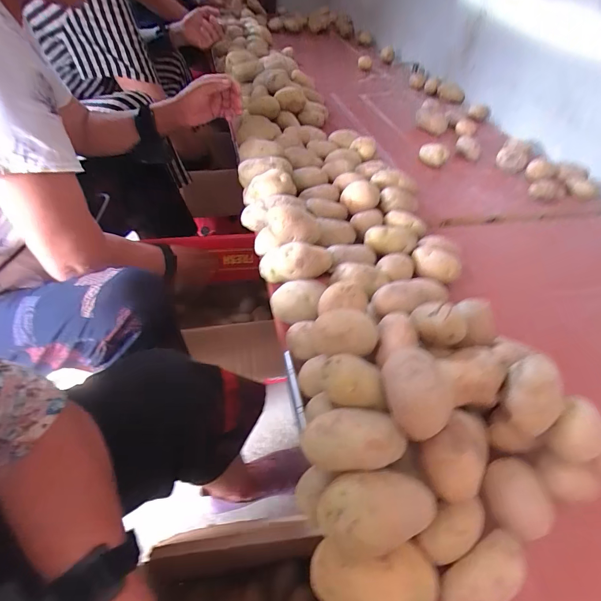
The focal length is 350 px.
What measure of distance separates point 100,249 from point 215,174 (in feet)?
2.007

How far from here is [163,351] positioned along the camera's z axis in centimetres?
37.5

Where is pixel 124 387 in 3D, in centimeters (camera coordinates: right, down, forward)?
(-19.1, 9.4, 38.2)

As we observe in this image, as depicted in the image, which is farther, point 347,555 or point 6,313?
point 6,313

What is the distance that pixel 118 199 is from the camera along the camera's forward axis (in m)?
0.733

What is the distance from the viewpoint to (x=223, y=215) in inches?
45.65

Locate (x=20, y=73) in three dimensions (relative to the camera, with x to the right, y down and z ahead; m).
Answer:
(-0.294, -0.238, 0.369)

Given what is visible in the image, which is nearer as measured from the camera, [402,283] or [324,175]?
[402,283]

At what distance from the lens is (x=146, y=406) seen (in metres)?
0.394

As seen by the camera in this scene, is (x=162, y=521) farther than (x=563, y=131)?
No

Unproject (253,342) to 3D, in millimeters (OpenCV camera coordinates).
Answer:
(-91, 80, 679)

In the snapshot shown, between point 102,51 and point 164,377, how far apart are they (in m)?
0.935

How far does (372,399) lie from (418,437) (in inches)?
1.87

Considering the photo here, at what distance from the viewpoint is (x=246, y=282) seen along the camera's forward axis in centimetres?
94.0

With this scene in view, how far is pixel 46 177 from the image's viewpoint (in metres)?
0.417

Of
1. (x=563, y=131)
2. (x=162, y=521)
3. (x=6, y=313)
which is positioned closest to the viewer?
(x=6, y=313)

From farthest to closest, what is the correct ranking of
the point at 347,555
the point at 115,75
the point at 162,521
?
the point at 115,75, the point at 162,521, the point at 347,555

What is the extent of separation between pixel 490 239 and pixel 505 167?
30.4cm

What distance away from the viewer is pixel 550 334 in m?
0.512

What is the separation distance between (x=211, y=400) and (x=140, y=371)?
0.083 metres

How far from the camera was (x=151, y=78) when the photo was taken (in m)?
0.949

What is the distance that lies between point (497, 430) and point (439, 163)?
656mm

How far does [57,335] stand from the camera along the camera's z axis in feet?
1.436
